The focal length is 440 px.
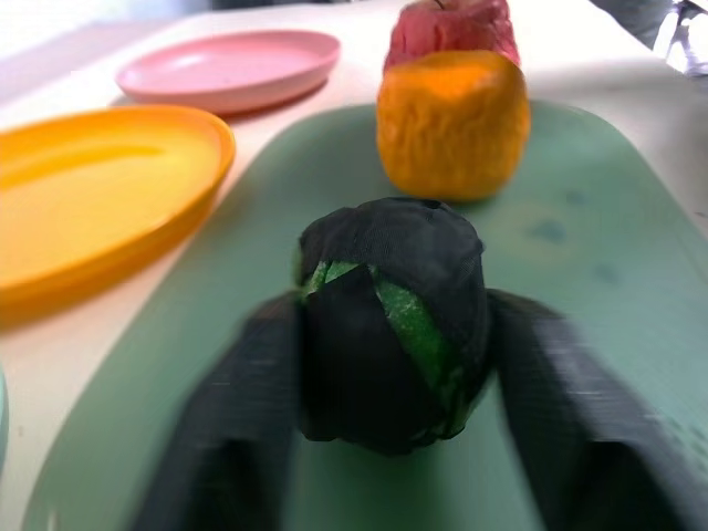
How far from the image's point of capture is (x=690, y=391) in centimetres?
11.5

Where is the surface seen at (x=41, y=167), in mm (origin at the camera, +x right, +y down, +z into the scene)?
(-196, -63, 271)

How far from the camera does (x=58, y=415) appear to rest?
5.17 inches

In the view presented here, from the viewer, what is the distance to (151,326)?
0.157 metres

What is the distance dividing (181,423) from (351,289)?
0.037 metres

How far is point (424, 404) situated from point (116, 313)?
0.131 metres

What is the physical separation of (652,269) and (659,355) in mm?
41

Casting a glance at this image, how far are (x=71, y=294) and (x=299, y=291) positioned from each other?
13.2 cm

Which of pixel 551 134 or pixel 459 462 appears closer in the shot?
pixel 459 462

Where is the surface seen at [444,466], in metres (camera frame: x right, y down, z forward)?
(0.020, 0.045, 0.098)

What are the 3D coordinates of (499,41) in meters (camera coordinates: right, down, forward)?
(0.071, -0.111, 0.212)

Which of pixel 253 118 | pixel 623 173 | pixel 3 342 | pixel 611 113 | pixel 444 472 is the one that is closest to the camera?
pixel 444 472

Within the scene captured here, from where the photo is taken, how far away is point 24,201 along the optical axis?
241 millimetres

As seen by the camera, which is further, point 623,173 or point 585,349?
point 623,173

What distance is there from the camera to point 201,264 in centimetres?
18.1

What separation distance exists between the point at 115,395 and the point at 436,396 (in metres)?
0.104

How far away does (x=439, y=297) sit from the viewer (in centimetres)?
8.1

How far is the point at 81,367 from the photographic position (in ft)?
0.477

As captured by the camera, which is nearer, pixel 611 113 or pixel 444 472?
pixel 444 472

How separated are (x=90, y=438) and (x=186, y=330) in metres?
0.043

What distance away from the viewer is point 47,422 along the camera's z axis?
0.130m

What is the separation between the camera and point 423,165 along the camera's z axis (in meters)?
0.180

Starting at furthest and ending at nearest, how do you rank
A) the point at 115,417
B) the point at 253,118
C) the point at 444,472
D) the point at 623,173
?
the point at 253,118
the point at 623,173
the point at 115,417
the point at 444,472
